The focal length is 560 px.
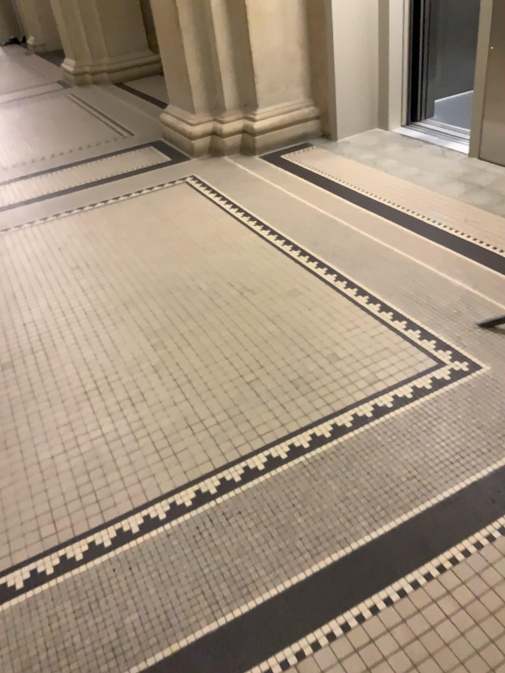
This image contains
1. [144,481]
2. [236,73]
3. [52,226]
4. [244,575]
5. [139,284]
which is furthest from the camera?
[236,73]

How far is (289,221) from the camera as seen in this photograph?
313cm

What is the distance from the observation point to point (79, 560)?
1512mm

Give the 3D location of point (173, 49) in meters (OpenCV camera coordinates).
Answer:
(-0.55, -1.99, 4.02)

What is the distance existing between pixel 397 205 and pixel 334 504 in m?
2.05

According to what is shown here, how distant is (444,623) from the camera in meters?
1.27

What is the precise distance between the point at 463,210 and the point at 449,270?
66 cm

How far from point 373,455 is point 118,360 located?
1.08 meters

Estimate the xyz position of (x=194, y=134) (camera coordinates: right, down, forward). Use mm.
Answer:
(-423, -1457, 4207)

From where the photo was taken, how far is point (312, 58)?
408cm

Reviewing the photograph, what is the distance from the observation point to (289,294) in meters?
2.50

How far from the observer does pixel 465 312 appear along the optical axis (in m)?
2.22

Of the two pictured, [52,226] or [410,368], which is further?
[52,226]

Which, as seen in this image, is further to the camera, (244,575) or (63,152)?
(63,152)

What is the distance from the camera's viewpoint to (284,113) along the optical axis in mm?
4156

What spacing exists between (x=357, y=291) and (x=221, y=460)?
3.47 feet

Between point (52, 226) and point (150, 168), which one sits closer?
point (52, 226)

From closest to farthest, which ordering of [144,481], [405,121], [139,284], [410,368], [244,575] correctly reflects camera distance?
[244,575], [144,481], [410,368], [139,284], [405,121]

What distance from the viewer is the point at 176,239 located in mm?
3115

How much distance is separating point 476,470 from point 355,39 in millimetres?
3301

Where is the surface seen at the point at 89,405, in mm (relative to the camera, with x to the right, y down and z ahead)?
(-585, 273, 2037)

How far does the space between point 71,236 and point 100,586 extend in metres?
2.33

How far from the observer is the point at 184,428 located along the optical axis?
6.17ft
